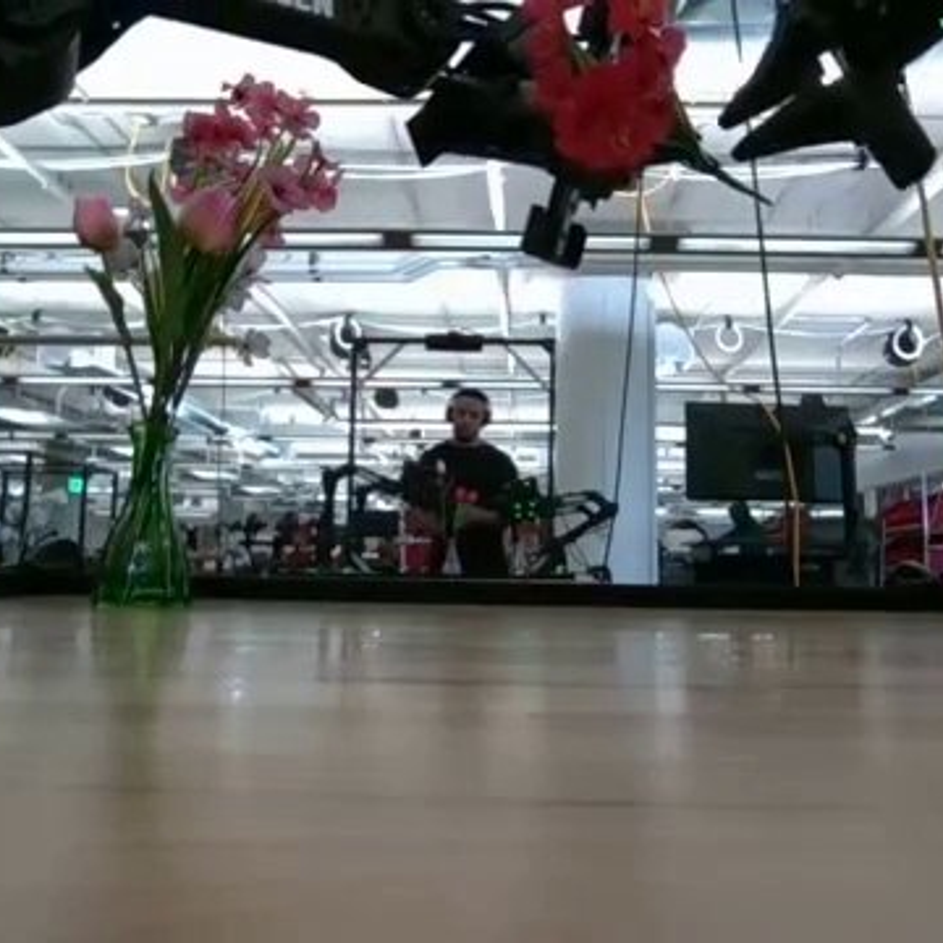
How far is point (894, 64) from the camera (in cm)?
50.1
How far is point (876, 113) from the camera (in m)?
0.464
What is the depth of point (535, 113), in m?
0.572
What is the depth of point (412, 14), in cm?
57.9
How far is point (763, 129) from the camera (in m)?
0.538
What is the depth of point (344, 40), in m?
0.584
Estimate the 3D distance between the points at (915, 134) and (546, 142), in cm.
22.7
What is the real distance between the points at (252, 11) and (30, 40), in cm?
14.3
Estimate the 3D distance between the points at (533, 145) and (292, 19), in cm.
17.7
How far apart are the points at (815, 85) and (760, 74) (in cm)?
5.9
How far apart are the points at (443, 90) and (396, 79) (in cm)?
3.6
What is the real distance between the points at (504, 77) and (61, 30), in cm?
27.1
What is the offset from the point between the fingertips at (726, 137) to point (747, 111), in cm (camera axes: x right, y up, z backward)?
1.4, 1.7, 0.0
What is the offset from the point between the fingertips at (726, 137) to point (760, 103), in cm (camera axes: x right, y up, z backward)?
2.2, 2.2, 0.2
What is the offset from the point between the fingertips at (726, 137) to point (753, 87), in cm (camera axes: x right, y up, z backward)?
1.3, 2.7, 1.4
